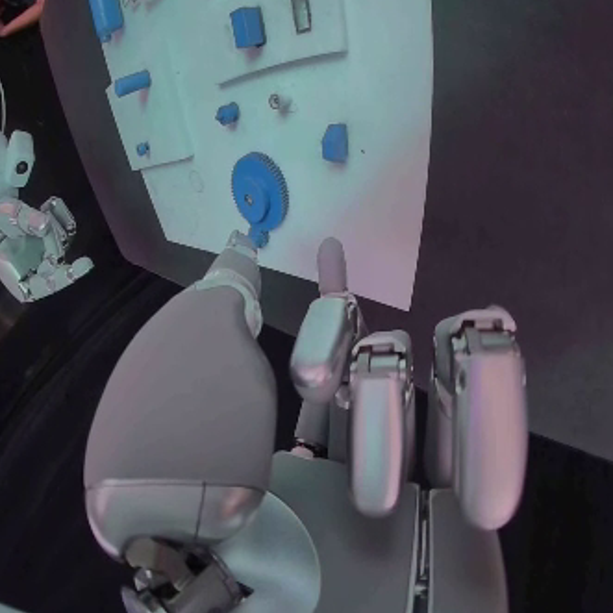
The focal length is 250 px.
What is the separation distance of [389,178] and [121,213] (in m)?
0.539

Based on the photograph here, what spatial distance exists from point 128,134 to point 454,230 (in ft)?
1.254

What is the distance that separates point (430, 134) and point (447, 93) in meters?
0.024

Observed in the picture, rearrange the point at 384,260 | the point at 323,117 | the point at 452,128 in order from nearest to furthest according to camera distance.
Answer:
the point at 452,128 → the point at 323,117 → the point at 384,260

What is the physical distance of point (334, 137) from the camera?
148 millimetres

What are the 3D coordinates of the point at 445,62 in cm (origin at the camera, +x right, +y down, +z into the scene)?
(8.2, -11.1, 10.6)

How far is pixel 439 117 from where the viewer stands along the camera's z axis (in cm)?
12.6

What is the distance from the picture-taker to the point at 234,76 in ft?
0.538

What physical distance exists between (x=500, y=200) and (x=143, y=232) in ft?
1.764

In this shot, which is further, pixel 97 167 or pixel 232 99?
pixel 97 167

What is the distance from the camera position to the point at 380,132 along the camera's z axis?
0.492 feet

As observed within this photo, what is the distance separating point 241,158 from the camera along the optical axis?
8.16 inches

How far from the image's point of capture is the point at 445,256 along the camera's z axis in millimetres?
172

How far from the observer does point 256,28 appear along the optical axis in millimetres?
127

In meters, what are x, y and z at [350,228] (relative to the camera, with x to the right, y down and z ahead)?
(0.037, -0.051, 0.203)

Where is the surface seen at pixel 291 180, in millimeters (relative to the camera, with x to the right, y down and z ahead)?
(-12, -87, 206)

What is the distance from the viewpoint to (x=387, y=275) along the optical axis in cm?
20.7

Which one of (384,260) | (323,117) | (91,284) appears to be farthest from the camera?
(91,284)

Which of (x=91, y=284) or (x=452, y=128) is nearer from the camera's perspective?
(x=452, y=128)

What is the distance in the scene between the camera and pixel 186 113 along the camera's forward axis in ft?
0.704

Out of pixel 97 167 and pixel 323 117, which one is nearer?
pixel 323 117

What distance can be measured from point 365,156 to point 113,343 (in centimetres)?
97.6

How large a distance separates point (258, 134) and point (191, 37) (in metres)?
0.099
